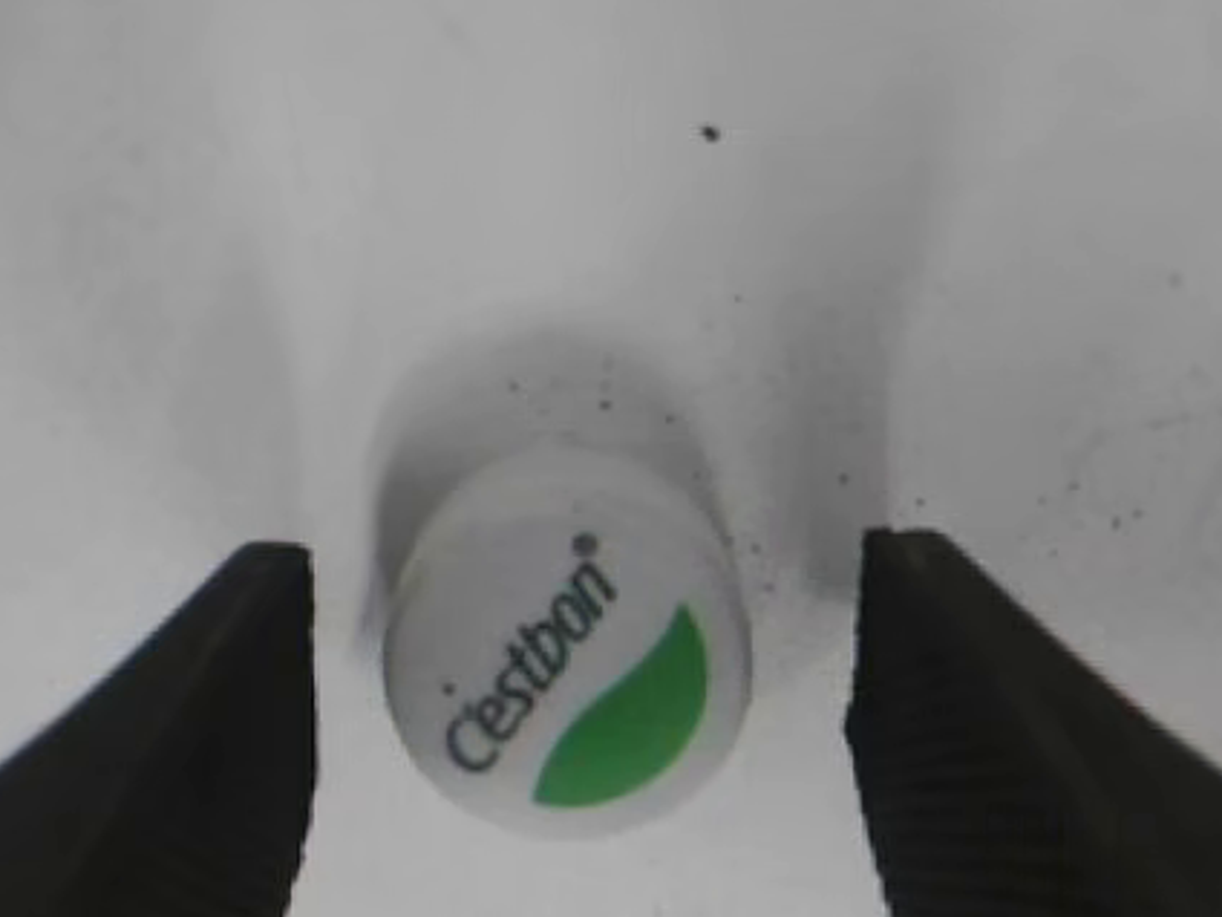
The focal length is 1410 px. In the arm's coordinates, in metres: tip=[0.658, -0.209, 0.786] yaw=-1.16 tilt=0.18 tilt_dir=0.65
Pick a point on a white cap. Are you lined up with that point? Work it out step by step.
White cap: at (572, 673)
Where the gripper would land: (589, 642)
Offset right in the picture ≈ -0.001 m
Offset up in the picture ≈ 0.002 m
Picture right, in the arm's axes = (cos(yaw), sin(yaw)) = (cos(-1.16), sin(-1.16)) = (0.399, -0.917)
Picture up, in the arm's axes = (-sin(yaw), cos(yaw)) = (0.917, 0.399)
Move = offset right × picture right + offset up × picture up = -0.001 × (0.399, -0.917) + 0.002 × (0.917, 0.399) = (0.001, 0.002) m
New position = tip + move = (0.658, -0.209) + (0.001, 0.002) = (0.659, -0.207) m
Length of the move = √(0.001² + 0.002²) = 0.002 m
Lined up (within 0.02 m)? 0.002 < 0.02, so yes
